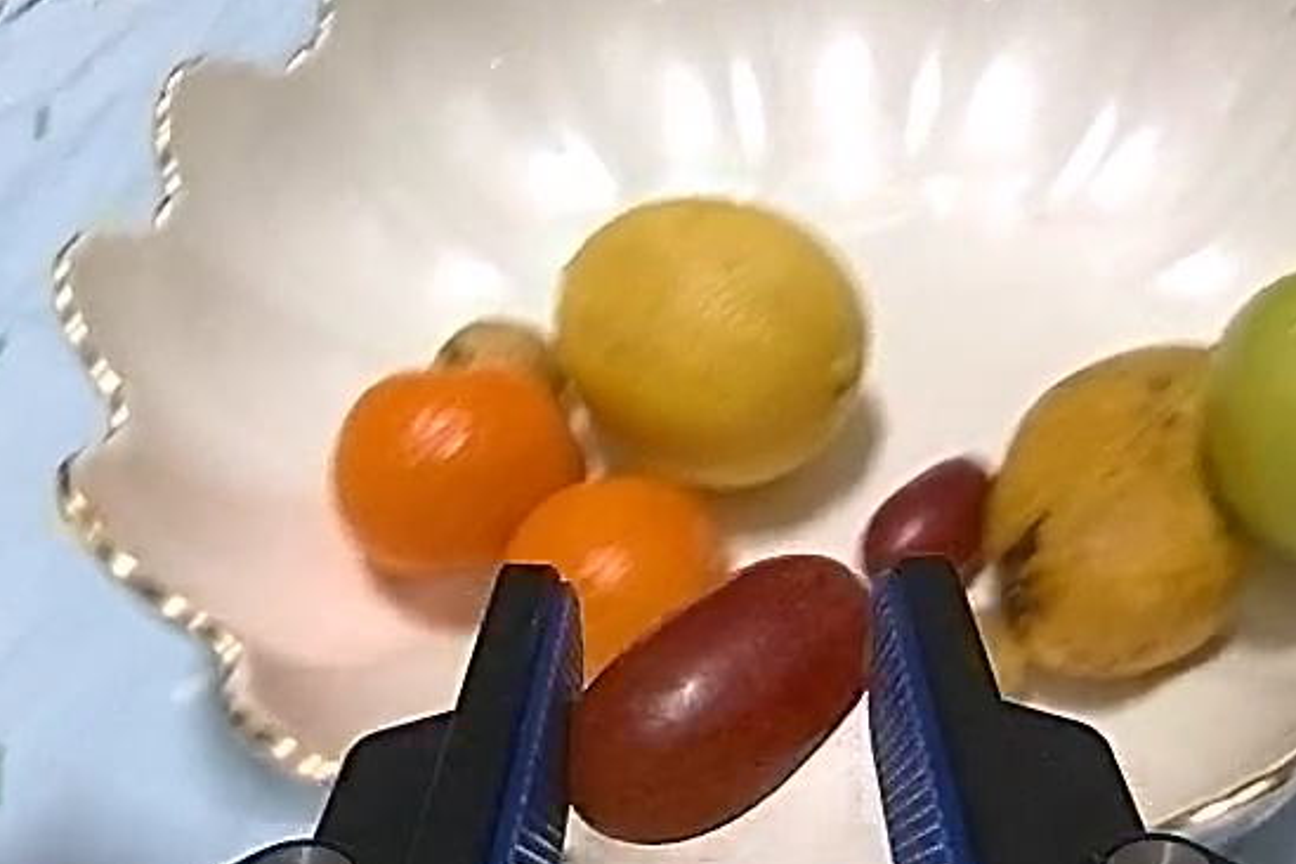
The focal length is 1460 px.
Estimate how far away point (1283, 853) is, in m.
0.211
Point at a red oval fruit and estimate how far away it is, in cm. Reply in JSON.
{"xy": [758, 666], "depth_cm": 11.2}
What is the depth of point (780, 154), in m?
0.363
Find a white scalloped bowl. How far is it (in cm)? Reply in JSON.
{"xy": [1058, 123], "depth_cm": 34.5}
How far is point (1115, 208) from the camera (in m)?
0.330
